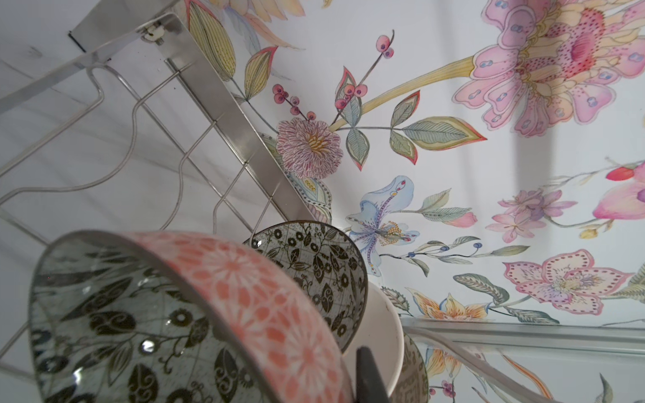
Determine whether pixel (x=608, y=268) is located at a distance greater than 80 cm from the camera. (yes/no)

No

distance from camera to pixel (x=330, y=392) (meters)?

0.063 m

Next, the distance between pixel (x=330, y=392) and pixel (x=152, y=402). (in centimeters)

8.5 cm

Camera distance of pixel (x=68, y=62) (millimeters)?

176 mm

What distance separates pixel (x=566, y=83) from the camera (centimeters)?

23.4 cm

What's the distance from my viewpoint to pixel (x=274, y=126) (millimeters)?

330 mm

